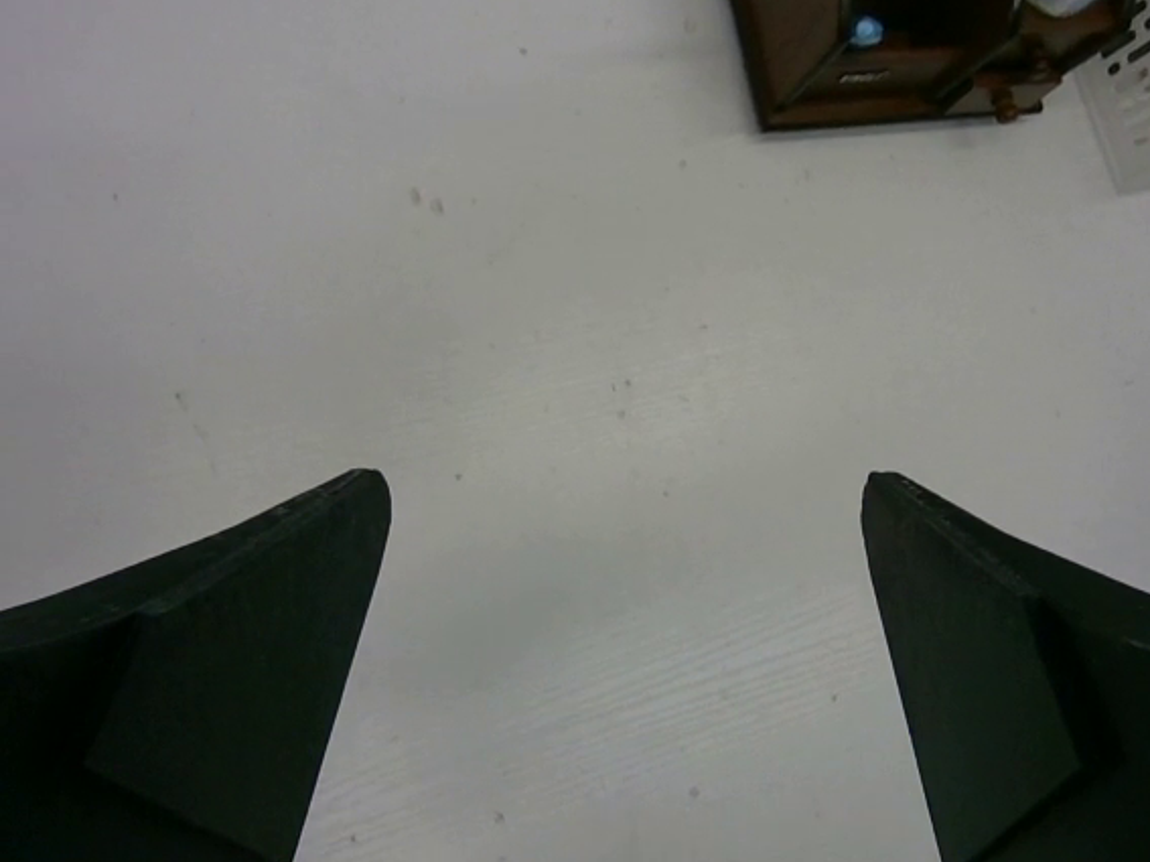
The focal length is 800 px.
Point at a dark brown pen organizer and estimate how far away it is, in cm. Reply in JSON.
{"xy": [966, 51], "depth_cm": 42.2}
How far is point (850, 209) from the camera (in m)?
0.455
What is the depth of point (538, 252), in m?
0.396
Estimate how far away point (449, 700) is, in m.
0.352
